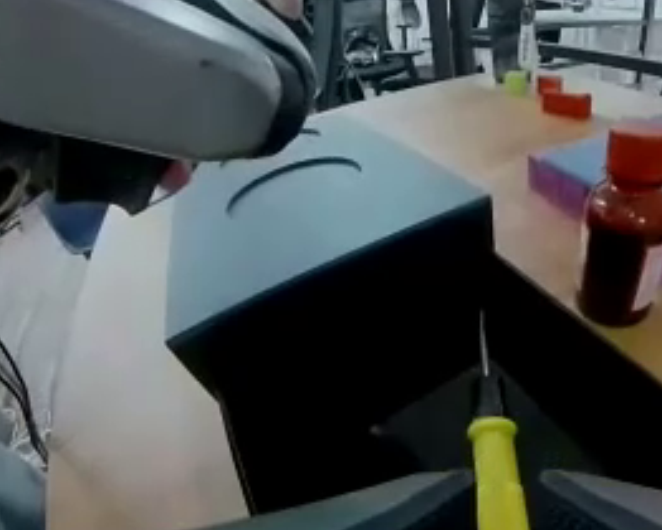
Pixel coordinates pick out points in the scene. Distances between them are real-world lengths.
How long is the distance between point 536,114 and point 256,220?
418 mm

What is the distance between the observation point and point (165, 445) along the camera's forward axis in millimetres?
215

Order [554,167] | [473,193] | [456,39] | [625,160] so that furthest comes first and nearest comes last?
[456,39]
[554,167]
[473,193]
[625,160]

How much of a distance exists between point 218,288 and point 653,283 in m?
0.199

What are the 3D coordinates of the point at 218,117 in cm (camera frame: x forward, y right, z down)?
(8.4, -2.5, -3.0)

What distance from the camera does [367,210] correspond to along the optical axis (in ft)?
0.608

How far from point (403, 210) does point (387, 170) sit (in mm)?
51

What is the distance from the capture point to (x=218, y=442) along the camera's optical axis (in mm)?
204

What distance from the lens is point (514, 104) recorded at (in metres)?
0.493

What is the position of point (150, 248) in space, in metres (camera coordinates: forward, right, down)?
(0.425, -0.190, -0.018)

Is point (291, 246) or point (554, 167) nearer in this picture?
point (291, 246)

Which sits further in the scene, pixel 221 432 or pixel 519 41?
pixel 519 41

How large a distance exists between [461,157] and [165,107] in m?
0.354

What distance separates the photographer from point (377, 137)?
270 mm

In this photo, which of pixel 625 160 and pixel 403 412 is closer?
pixel 625 160

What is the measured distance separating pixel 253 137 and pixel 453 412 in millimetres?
146

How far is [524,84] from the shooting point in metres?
0.532

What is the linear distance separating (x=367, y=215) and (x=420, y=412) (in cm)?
9.7

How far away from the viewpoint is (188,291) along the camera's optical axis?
0.178 m

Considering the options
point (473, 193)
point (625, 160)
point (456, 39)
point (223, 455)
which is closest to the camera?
point (625, 160)

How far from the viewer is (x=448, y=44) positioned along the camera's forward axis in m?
1.132

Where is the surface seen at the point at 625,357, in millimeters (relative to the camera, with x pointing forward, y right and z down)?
(103, 99, 33)

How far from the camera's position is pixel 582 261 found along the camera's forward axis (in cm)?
16.1
